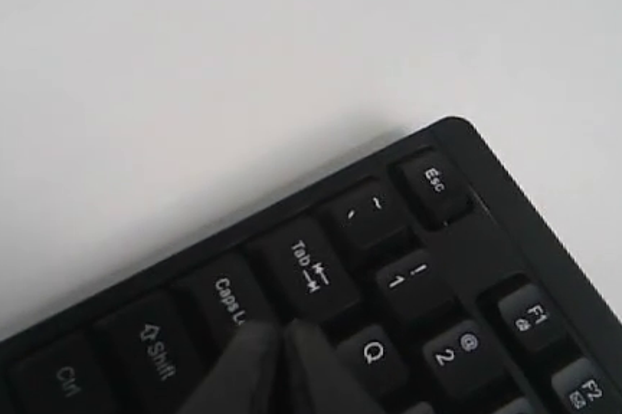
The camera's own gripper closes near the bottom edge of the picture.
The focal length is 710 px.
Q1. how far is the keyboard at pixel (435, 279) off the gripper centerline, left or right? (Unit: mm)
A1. 37 mm right

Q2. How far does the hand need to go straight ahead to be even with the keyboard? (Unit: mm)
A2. Approximately 45 mm

